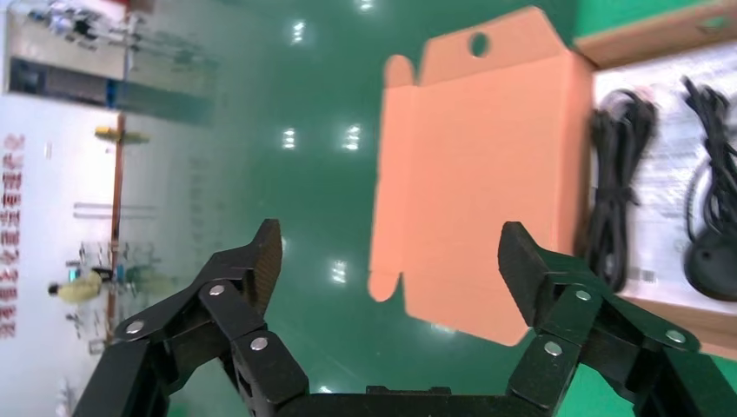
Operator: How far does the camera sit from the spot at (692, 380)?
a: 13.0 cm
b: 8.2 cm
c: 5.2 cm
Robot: b
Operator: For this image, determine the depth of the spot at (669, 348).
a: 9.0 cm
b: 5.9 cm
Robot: a
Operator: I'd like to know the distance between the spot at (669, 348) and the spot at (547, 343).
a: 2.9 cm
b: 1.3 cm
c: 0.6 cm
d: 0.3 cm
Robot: a
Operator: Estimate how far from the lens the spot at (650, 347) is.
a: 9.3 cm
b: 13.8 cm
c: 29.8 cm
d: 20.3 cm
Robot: a
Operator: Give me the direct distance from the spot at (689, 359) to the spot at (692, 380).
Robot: 0.8 cm
